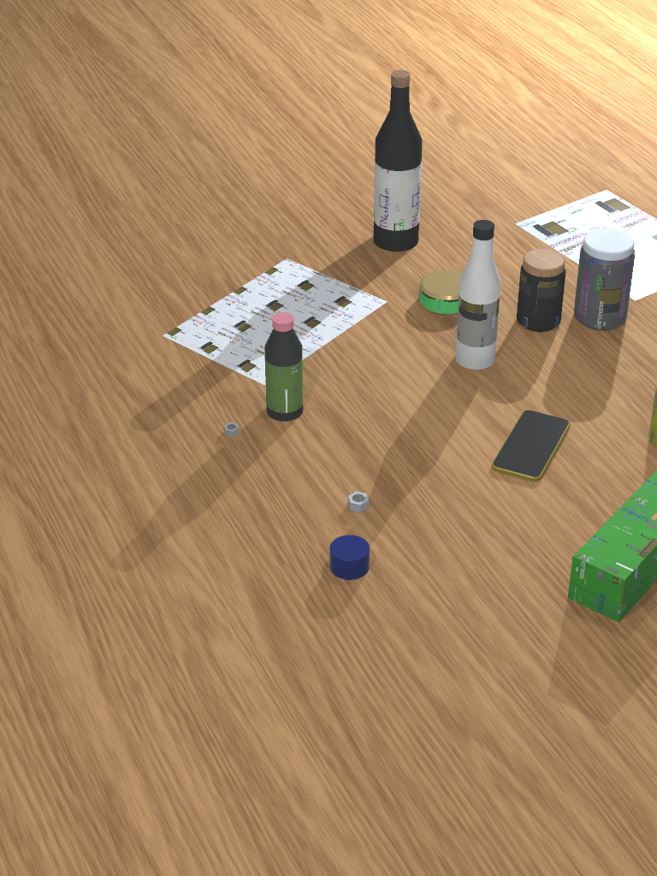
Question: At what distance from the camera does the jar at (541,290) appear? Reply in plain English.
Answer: The jar at (541,290) appears at a camera distance of 2.51 m.

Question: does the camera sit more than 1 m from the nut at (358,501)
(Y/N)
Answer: Y.

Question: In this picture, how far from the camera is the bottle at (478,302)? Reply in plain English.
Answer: The bottle at (478,302) has a depth from the camera of 2.41 m.

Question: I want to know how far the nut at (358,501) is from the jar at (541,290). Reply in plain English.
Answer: The Euclidean distance from the nut at (358,501) to the jar at (541,290) measures 0.50 m.

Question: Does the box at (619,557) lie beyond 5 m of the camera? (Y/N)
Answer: N.

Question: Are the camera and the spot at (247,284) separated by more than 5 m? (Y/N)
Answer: N.

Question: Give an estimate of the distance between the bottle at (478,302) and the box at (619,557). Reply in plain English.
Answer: The direct distance between the bottle at (478,302) and the box at (619,557) works out to 0.53 m.

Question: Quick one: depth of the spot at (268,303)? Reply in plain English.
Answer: The distance from the camera to the spot at (268,303) is 2.63 m.

